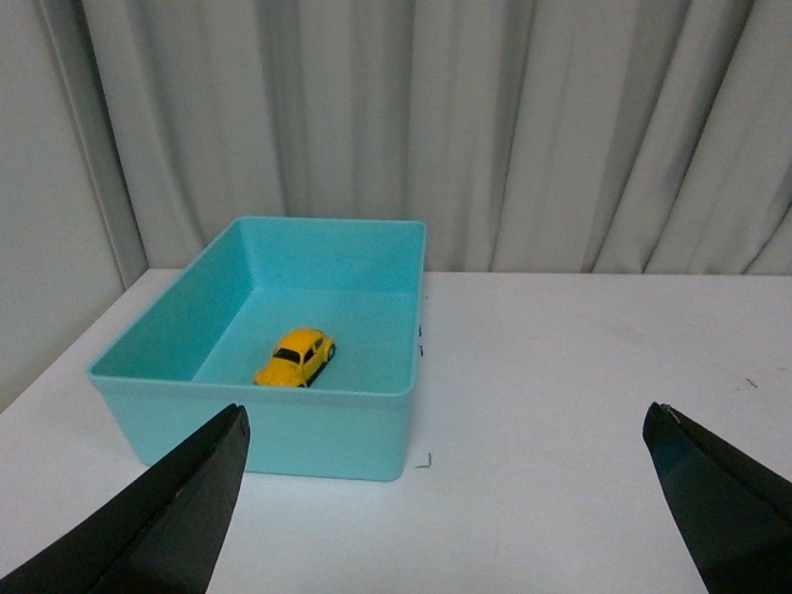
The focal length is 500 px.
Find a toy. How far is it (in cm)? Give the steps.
Position in the image: (303, 352)
Endpoints: (275, 348), (316, 376)
Span in pixels = sqrt((316 - 275)**2 + (376 - 348)**2) = 50 px
Actual span ~ 4.8 cm
Distance = focal length * actual span / span in pixels = 500 * 4.8 / 50 = 48.0 cm
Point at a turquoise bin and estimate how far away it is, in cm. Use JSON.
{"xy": [276, 275], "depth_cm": 63.5}
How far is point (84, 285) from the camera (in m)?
0.577
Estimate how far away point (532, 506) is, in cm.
38.2
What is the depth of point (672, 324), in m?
0.612
